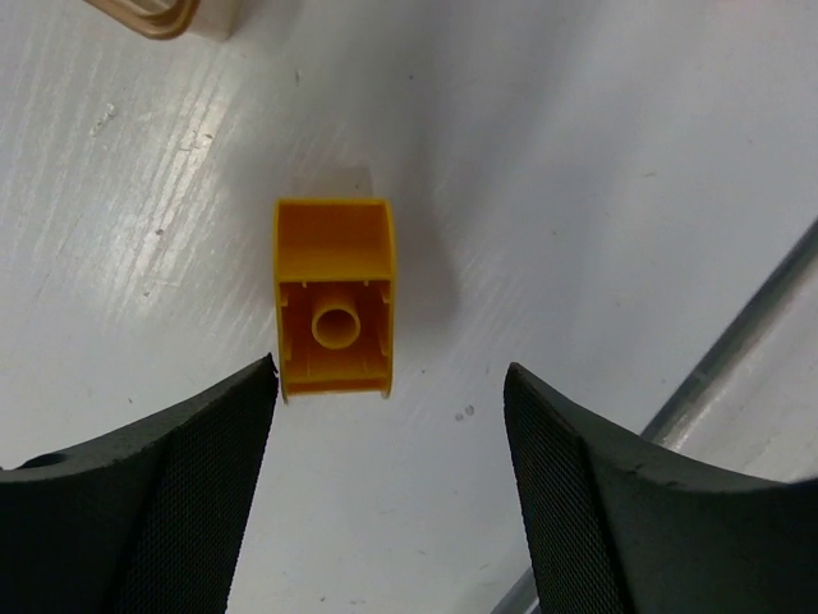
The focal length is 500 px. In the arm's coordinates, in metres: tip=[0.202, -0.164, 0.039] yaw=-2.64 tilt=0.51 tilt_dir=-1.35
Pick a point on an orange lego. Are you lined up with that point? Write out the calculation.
Orange lego: at (335, 298)
Spot straight below the gripper: (387, 369)
Error right in the image ≈ -0.015 m
Error up in the image ≈ 0.025 m
Image right, in the arm's axes = (cos(yaw), sin(yaw)) = (cos(-2.64), sin(-2.64)) = (-0.877, -0.481)
Image up, in the arm's axes = (-sin(yaw), cos(yaw)) = (0.481, -0.877)
Move = error right × image right + error up × image up = -0.015 × (-0.877, -0.481) + 0.025 × (0.481, -0.877) = (0.025, -0.015) m
Goal = tip + move = (0.202, -0.164) + (0.025, -0.015) = (0.227, -0.179) m
Distance to move = √(0.025² + (-0.015)²) = 0.029 m
Lined up (within 0.02 m)? 0.029 ≥ 0.02, so no
